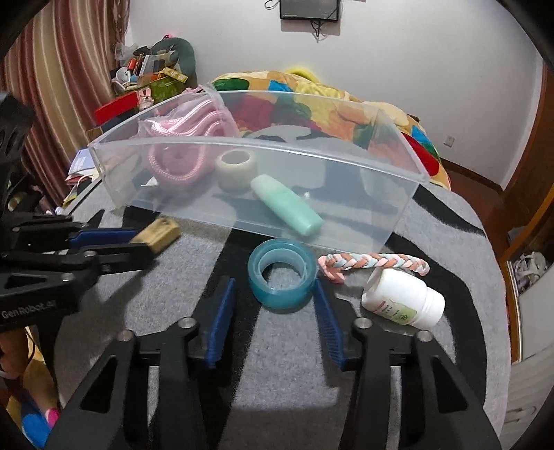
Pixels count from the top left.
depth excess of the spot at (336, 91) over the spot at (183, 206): 494 millimeters.
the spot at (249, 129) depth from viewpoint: 251 millimeters.
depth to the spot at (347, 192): 109 millimeters.
